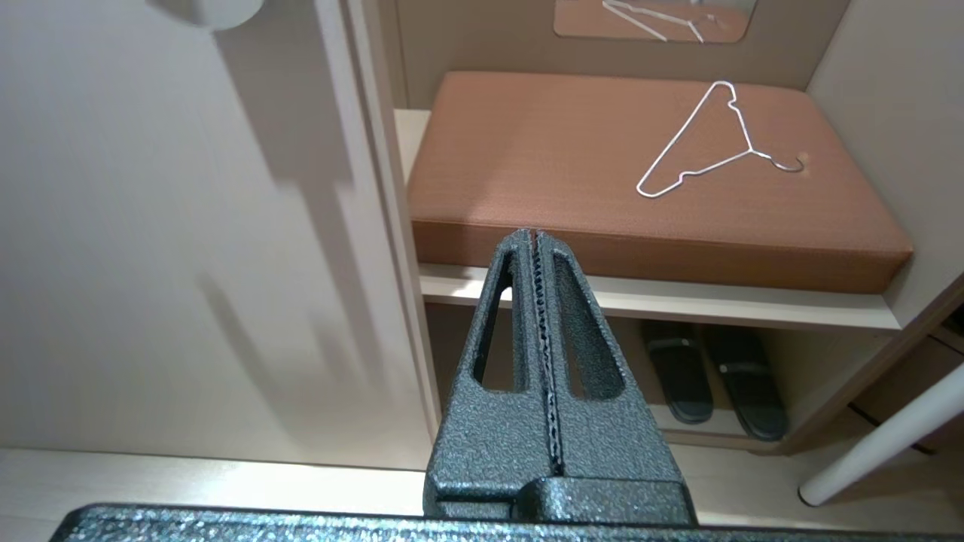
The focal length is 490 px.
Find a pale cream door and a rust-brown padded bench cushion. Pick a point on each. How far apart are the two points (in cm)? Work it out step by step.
Pale cream door: pixel (151, 263), depth ≈ 53.4 cm
Rust-brown padded bench cushion: pixel (565, 151), depth ≈ 76.3 cm
Gap across the image ≈ 52.6 cm
Depth gap = 76.3 − 53.4 = 22.9 cm
Straight-line distance = √(gap across the image² + depth gap²) = √(52.6² + 22.9²) = 57.4 cm
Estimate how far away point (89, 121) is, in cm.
40.7
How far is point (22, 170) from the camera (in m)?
0.448
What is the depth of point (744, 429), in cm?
90.8
